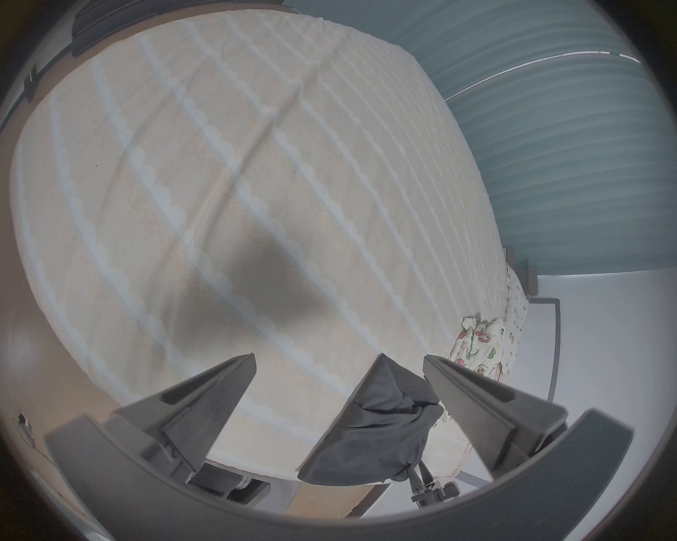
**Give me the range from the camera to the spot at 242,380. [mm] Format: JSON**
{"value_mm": 78}

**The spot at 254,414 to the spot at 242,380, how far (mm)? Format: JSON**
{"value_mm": 124}

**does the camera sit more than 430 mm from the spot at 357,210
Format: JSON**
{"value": false}

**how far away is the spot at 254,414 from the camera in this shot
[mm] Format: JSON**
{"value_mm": 149}

